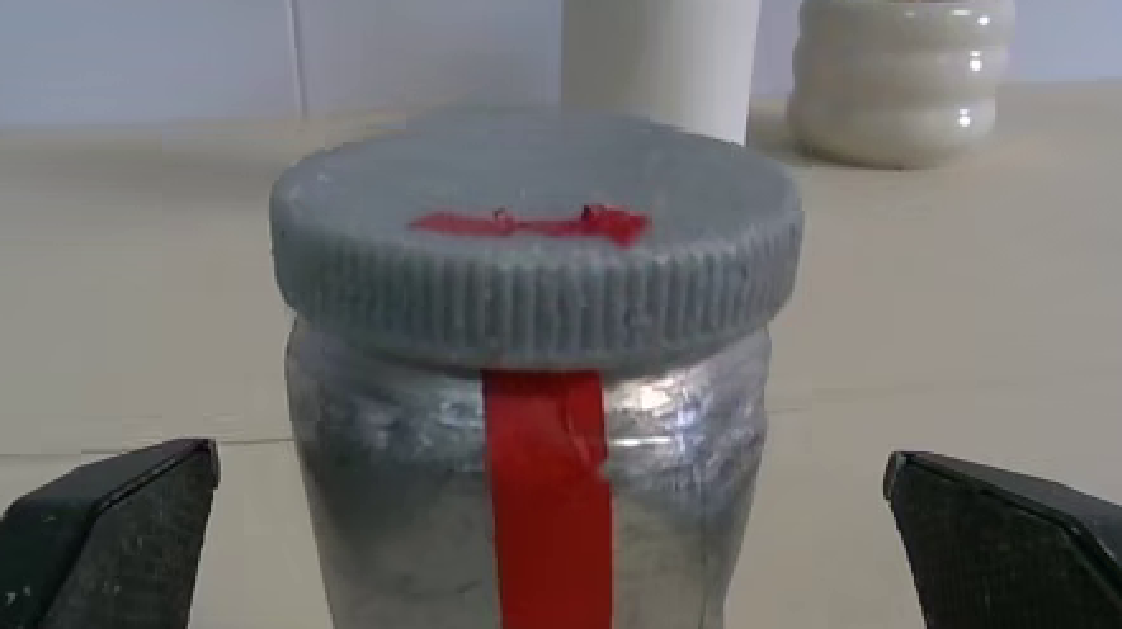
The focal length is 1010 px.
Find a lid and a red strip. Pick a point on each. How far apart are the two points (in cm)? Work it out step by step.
Lid: at (473, 237), depth ≈ 7.5 cm
Red strip: at (547, 419), depth ≈ 7.6 cm
Offset in the image plane ≈ 1.5 cm
Depth offset = 7.6 - 7.5 = 0.1 cm
Distance = √(offset in the image plane² + depth offset²) = √(1.5² + 0.1²) = 1.5 cm
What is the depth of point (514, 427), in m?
0.076
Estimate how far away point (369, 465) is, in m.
0.082
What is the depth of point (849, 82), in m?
0.489
